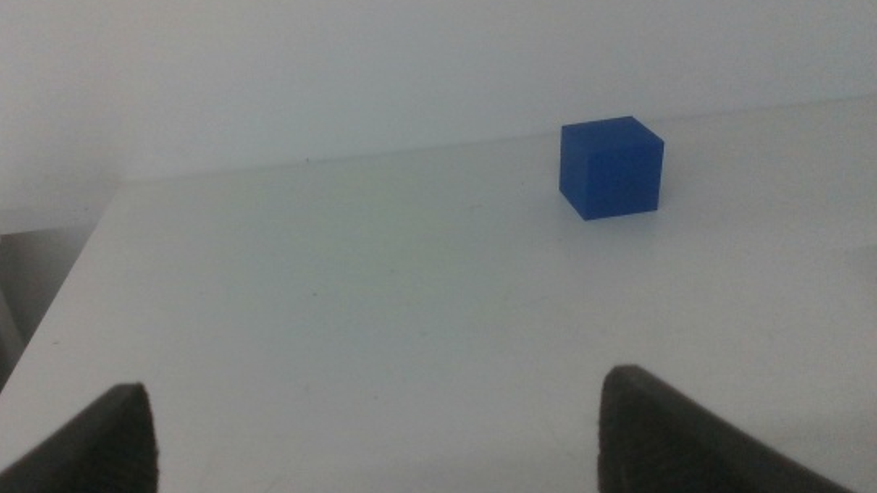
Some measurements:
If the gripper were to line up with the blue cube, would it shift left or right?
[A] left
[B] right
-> B
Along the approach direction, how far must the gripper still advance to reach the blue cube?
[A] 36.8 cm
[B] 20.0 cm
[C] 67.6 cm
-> A
